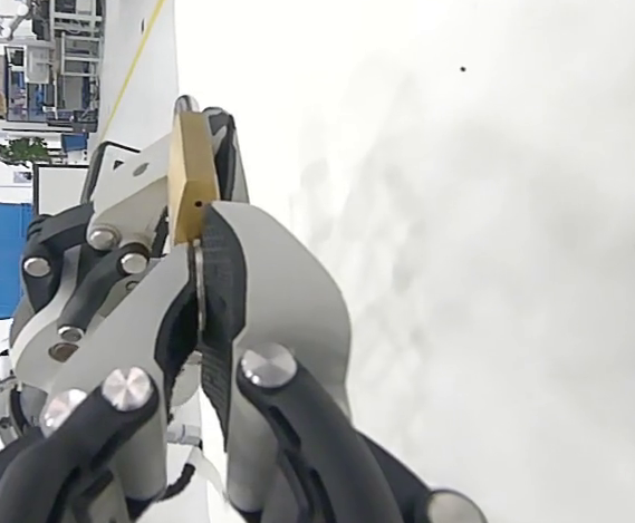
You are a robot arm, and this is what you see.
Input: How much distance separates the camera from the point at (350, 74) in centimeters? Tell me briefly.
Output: About 27.2 cm.
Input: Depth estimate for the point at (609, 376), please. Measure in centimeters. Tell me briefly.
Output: It's 17.2 cm away.
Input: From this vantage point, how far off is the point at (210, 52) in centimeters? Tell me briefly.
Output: Depth: 45.0 cm.
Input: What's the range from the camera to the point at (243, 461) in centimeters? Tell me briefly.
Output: That's 9.1 cm.
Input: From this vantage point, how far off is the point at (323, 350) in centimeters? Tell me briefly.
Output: 9.7 cm, roughly.
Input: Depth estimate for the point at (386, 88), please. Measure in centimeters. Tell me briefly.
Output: About 24.8 cm from the camera.
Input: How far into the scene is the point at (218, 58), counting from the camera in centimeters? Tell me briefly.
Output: Looks like 43.1 cm.
